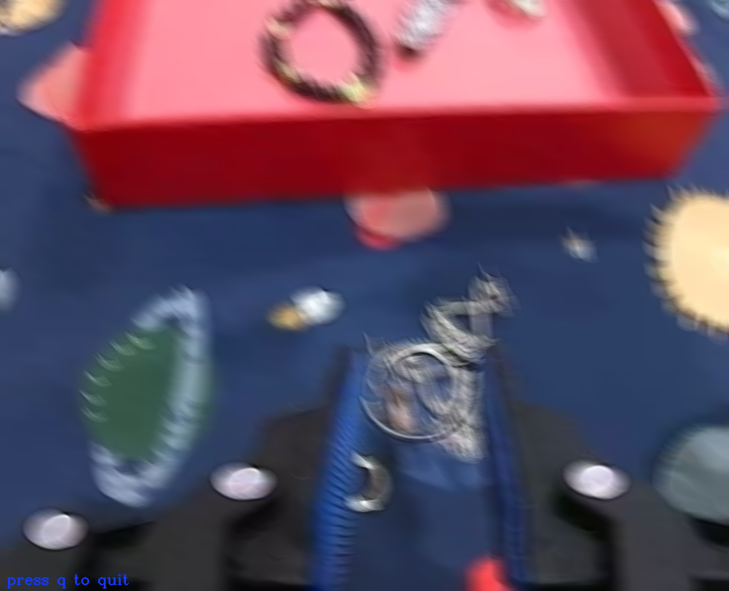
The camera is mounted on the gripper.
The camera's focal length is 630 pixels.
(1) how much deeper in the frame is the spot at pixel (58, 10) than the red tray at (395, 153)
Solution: 0.064 m.
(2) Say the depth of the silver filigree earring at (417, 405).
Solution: 0.207 m.
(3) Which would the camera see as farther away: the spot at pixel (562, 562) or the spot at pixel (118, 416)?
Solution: The spot at pixel (118, 416).
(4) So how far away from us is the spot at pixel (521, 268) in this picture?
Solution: 0.231 m.
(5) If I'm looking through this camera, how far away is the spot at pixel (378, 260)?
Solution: 0.228 m.
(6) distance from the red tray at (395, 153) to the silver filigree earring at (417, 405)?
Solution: 0.087 m.
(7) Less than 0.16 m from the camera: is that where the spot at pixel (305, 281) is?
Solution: Nope.
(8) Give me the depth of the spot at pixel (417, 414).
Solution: 0.206 m.
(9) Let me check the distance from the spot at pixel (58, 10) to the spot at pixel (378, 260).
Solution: 0.220 m.
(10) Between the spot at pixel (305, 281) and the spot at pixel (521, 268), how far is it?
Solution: 0.080 m.
